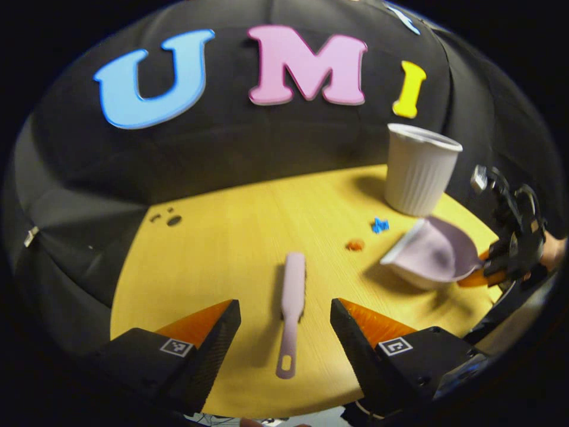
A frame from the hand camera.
Question: How much greater is the camera distance to point (373, 198) than to point (430, 154)?
Answer: 0.177m

Question: depth of point (145, 272)
Answer: 0.307m

Question: Find how much deeper point (271, 167) is than the yellow desktop near (233, 249) in this image.
Answer: 0.171m

Question: Which is at a greater distance from the camera, point (339, 169) or point (313, 215)?
Answer: Point (339, 169)

